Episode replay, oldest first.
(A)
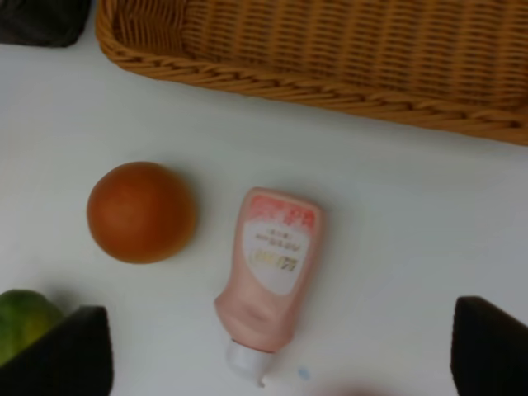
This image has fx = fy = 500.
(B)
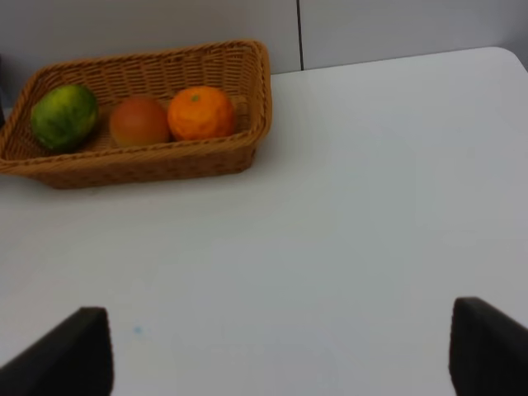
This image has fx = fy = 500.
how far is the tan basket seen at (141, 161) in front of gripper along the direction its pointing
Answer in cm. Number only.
38.5

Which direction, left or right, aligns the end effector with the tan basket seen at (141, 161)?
left

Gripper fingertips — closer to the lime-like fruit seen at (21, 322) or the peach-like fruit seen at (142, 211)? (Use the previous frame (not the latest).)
peach-like fruit

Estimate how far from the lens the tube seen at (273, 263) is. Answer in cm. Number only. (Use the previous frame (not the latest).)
31.0

